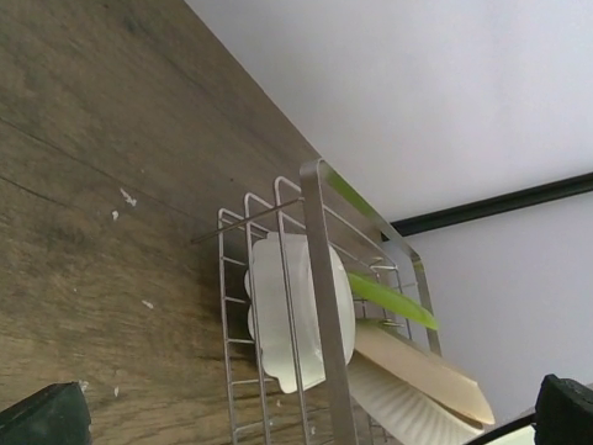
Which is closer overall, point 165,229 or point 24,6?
point 24,6

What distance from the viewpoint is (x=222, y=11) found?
0.486m

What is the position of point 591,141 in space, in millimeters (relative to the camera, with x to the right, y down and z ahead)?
(495, -136, 795)

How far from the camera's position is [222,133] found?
0.469 metres

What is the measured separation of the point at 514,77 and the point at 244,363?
1.635 ft

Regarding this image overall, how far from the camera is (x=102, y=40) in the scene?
0.338 metres

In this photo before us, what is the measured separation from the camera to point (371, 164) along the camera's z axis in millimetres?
806

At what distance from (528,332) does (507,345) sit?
0.046 meters

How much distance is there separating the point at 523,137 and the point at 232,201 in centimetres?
54.1

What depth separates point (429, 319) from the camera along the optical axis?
20.51 inches

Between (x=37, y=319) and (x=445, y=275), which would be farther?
(x=445, y=275)

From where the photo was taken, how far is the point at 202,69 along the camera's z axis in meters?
0.465

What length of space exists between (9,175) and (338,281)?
0.919 feet

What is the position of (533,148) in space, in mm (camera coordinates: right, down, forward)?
(398, -124, 800)

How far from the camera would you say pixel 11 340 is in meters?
0.220

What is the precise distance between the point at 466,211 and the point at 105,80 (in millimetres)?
820

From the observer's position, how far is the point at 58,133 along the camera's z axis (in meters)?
0.279

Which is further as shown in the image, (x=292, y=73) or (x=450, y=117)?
(x=450, y=117)

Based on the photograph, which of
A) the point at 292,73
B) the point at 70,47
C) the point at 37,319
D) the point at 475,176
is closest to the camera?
the point at 37,319

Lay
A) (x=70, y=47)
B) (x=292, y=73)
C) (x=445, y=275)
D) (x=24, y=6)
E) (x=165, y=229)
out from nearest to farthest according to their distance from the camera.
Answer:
(x=24, y=6), (x=70, y=47), (x=165, y=229), (x=292, y=73), (x=445, y=275)

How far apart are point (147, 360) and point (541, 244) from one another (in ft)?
2.783

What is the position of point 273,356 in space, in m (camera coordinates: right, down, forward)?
(-0.018, 0.103, 0.367)

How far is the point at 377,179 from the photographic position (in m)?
0.857
